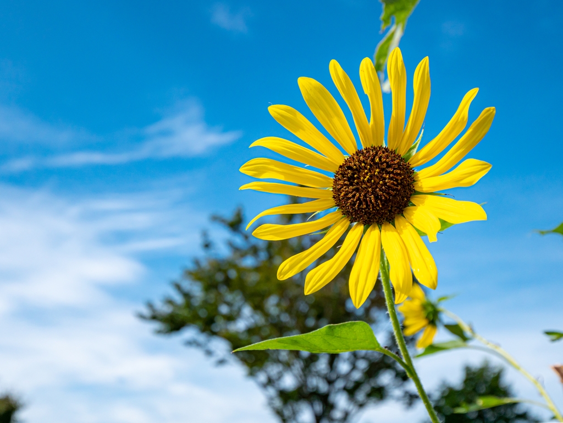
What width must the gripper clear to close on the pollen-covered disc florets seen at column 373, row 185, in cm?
3.1 cm.
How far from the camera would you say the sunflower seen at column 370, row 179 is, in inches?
10.1 in.
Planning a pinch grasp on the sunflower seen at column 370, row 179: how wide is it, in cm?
10.4 cm.
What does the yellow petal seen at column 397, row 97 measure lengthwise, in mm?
40 mm.
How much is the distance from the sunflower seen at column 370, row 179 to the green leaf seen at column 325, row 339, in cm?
6.9 cm.
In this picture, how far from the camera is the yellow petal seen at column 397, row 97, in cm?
25.6 cm.
